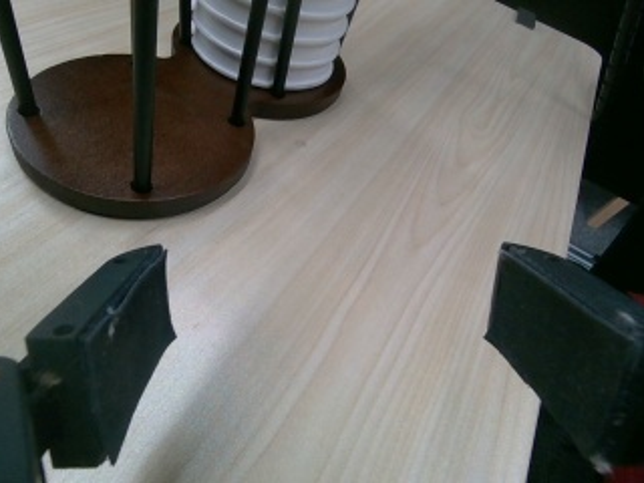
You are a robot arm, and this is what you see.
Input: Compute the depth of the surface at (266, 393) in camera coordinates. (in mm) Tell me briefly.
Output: Somewhere near 147 millimeters.
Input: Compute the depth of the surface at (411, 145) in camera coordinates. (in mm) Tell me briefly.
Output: Somewhere near 267 millimeters.
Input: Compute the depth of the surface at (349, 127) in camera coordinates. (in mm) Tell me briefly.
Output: Somewhere near 259 millimeters.
